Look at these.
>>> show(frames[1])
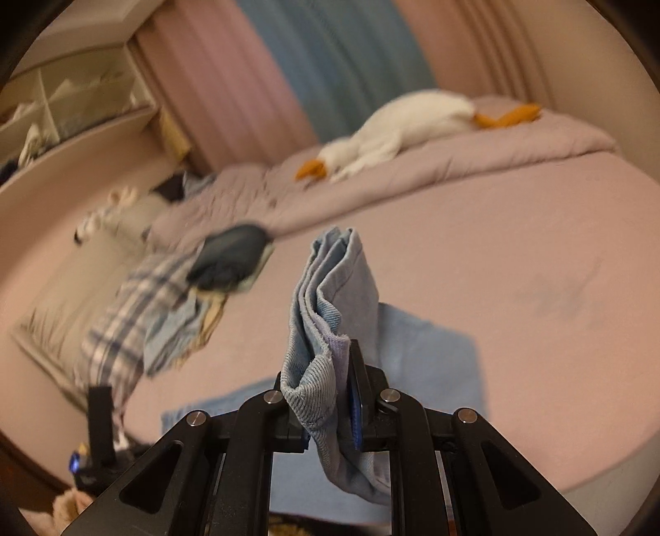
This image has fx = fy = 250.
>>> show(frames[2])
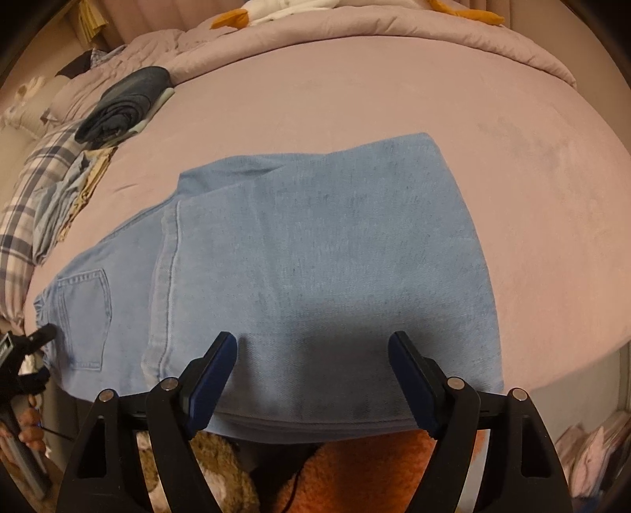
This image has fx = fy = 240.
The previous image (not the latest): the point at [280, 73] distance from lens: 1.05 meters
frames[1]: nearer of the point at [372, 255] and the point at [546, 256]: The point at [546, 256]
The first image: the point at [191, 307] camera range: 0.57 meters
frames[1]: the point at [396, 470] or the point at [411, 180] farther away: The point at [411, 180]
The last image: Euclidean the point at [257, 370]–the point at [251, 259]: 0.07 meters
